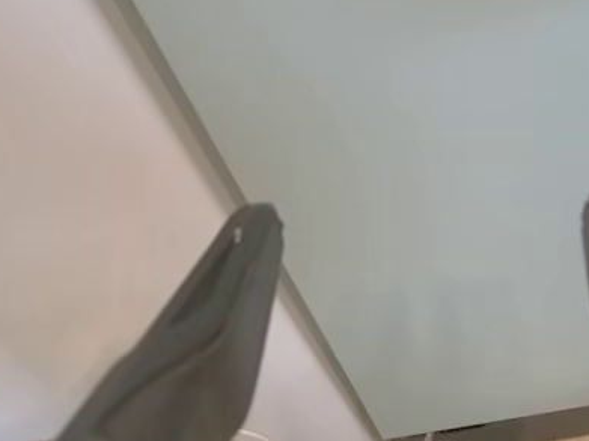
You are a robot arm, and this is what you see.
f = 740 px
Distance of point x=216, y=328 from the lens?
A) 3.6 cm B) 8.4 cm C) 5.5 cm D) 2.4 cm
B) 8.4 cm
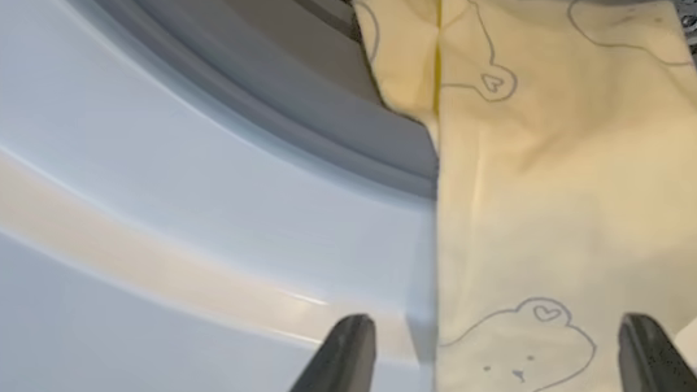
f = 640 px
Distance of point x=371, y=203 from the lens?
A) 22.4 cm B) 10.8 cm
A) 22.4 cm
